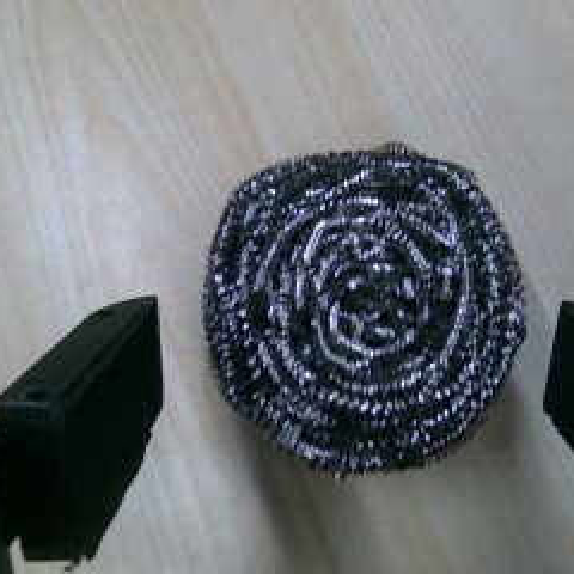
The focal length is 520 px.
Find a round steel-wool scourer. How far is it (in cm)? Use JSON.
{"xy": [364, 319], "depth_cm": 8.5}
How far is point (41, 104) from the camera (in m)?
0.137
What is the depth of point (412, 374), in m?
0.084
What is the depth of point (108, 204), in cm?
13.2
